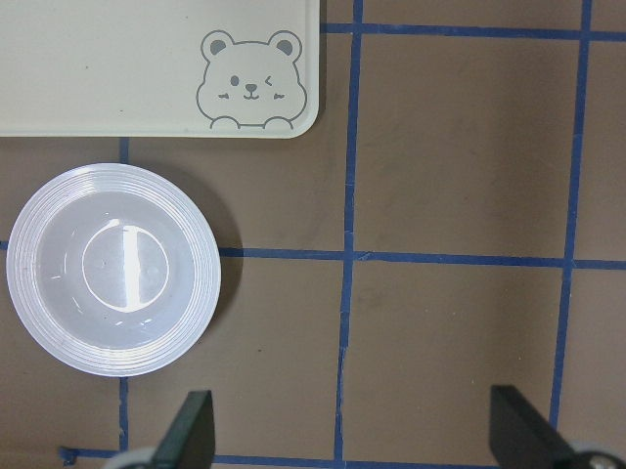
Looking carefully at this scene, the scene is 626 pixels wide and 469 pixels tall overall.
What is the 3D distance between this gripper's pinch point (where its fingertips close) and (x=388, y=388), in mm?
372

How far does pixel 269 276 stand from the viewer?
1.633 feet

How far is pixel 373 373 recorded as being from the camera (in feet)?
1.66

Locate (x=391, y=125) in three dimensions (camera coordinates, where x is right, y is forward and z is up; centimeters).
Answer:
(8.1, 48.0, 11.5)

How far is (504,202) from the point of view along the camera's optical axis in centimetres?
48.5

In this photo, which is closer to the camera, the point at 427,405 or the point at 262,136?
the point at 262,136

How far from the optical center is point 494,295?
49.5 cm

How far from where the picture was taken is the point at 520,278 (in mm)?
493

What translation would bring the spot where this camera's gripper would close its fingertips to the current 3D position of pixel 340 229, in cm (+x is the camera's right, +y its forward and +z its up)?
(1.6, 33.1, 6.3)

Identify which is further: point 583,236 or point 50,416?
point 50,416

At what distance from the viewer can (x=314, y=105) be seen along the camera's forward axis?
0.48 metres

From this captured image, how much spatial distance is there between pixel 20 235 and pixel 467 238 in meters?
0.47

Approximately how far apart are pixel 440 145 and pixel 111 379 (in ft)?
1.46

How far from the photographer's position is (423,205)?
1.599 ft

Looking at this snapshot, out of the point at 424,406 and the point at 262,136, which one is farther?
the point at 424,406

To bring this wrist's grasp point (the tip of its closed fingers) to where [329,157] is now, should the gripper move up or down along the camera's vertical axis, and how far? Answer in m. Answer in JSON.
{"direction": "up", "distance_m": 0.139}

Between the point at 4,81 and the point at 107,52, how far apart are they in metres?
0.12

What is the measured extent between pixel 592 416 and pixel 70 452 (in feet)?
1.95

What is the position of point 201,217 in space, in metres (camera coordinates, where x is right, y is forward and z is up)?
(-0.115, 0.459, 0.017)

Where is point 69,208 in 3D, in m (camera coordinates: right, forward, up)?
(-0.253, 0.468, 0.027)

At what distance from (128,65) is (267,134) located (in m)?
0.16

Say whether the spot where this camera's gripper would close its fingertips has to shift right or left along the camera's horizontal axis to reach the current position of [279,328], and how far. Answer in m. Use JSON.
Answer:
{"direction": "left", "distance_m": 0.051}

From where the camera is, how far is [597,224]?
0.48m

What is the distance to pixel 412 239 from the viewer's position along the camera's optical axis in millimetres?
491

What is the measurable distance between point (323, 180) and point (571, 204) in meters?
0.27
